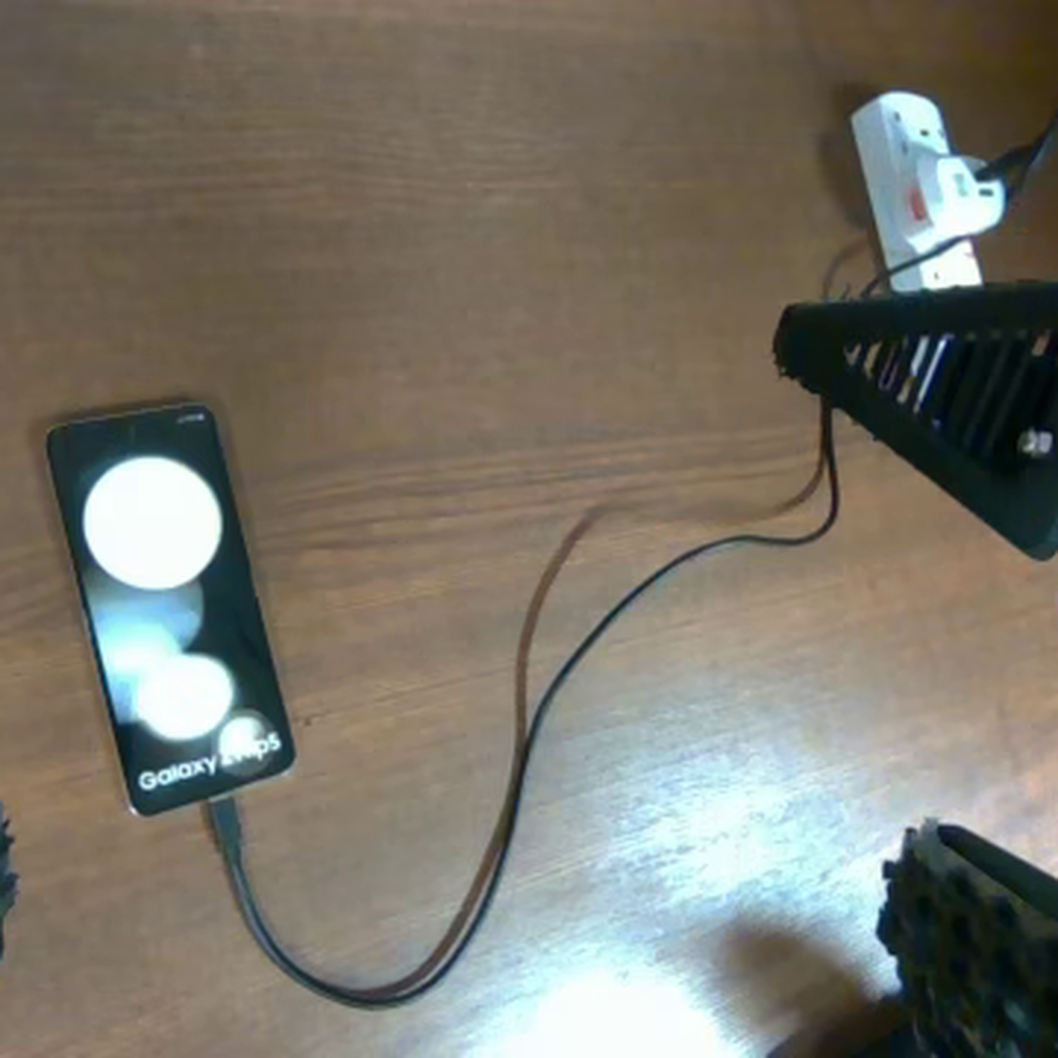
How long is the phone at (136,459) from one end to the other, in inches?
My estimate is 6.5 in.
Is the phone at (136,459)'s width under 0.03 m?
no
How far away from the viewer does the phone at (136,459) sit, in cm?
That's 40.3 cm.
